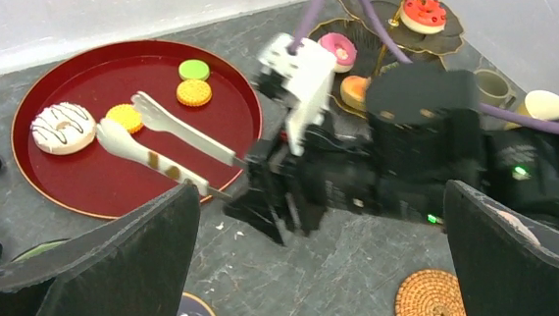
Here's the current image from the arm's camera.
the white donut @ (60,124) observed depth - 542 mm.
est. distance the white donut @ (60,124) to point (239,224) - 249 mm.
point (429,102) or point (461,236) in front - Point (461,236).
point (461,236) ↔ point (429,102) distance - 123 mm.
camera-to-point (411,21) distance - 586 mm.
